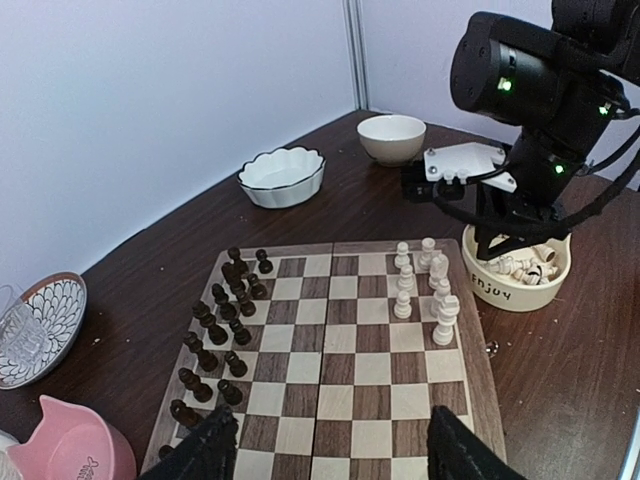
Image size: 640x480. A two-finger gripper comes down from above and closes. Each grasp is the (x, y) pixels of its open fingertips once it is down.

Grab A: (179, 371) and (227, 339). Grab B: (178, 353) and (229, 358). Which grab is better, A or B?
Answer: B

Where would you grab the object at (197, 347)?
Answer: [[178, 354], [229, 356]]

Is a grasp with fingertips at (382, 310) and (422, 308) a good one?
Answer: Yes

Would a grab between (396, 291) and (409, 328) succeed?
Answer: Yes

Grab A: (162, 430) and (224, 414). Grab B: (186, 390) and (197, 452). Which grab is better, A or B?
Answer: A

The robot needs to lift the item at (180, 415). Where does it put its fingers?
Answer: [[178, 425], [206, 418]]

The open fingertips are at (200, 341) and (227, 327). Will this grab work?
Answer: No

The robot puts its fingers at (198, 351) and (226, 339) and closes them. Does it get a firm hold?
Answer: No

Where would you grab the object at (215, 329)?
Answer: [[201, 340], [223, 314]]

